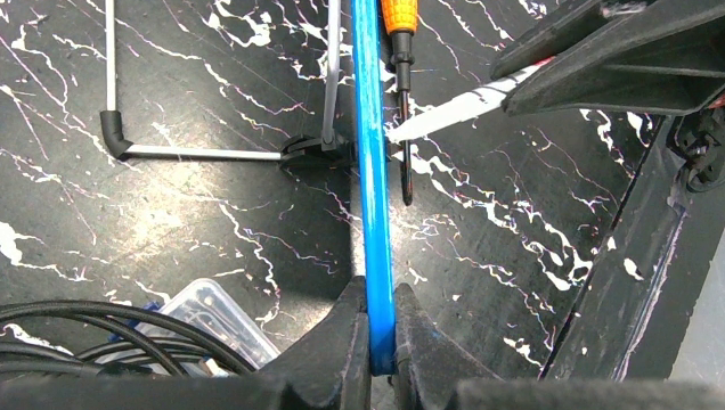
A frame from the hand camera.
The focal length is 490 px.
I'm checking: the metal stand at (112,134) further than 22 centimetres from the camera?
A: Yes B: No
A: Yes
I'm checking: the orange-handled screwdriver at (399,19) further than 62 centimetres from the camera?
A: No B: Yes
A: No
I'm checking: the spot at pixel (130,321) further than 12 centimetres from the camera?
A: Yes B: No
A: Yes
I'm checking: the spot at pixel (459,374) further than 10 centimetres from the camera?
A: Yes B: No
B: No
